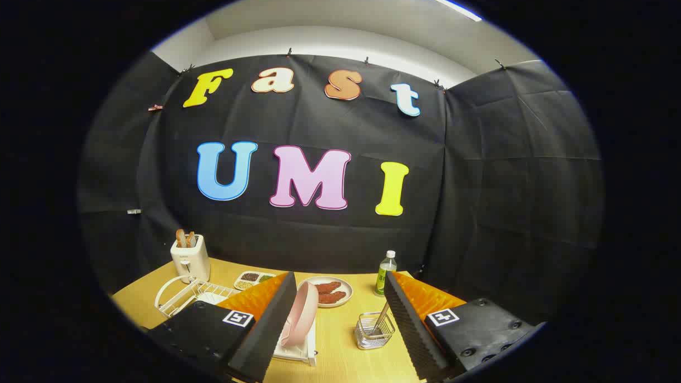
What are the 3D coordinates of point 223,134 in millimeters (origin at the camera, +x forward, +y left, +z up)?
(688, 546, 316)

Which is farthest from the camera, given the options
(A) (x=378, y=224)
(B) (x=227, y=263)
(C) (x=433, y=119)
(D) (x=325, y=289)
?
(C) (x=433, y=119)

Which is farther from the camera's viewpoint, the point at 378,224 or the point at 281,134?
the point at 378,224

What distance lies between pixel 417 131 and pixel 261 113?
852mm

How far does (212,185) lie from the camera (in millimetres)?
676

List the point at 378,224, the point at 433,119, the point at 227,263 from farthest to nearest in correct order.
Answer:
the point at 433,119 → the point at 378,224 → the point at 227,263

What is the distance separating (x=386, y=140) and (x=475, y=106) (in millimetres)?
670

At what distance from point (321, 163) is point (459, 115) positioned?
0.94 metres

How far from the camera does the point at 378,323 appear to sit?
1.037 ft

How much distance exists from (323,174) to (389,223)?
1.425ft

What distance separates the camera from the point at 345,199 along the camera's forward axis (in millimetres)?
838

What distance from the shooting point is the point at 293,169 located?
777 millimetres

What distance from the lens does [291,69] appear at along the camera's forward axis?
765 millimetres

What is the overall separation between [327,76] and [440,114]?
2.577ft

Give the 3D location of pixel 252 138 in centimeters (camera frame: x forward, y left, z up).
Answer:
(72.8, 39.7, 27.9)

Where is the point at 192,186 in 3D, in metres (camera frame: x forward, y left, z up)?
(0.647, 0.700, 0.039)

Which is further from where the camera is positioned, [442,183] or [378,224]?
[442,183]

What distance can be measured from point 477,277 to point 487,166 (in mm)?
649

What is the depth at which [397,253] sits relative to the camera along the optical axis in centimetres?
91.3

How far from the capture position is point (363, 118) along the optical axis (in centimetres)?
86.6

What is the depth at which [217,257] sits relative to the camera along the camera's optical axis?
676 millimetres

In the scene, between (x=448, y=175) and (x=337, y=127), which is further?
(x=448, y=175)

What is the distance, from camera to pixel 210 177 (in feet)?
2.21
